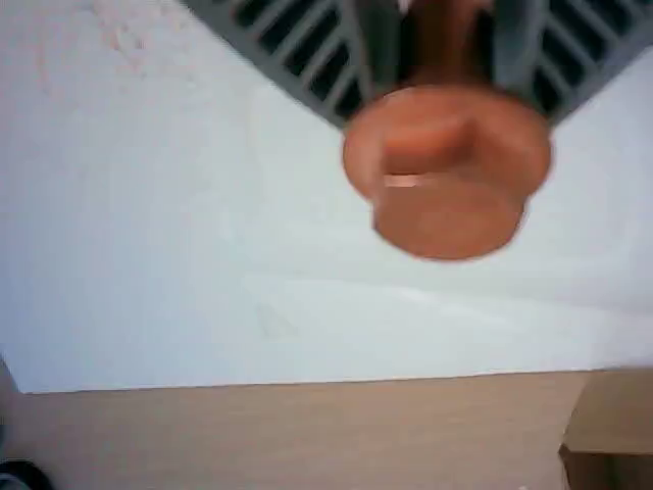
Report the depth value at point (174,356). I need it in cm. Just the number.
24.1
Please report the distance between the lens and point (84,382). I need it in cm. Just the number.
23.1
Please give distance of point (5,426) from point (124,368). I need it in cm. Just the number.
5.8
depth of point (5,426)
I need it in cm. Just the number.
21.8
Need depth of point (124,368) from the camera. I need it in cm. Just the number.
23.7
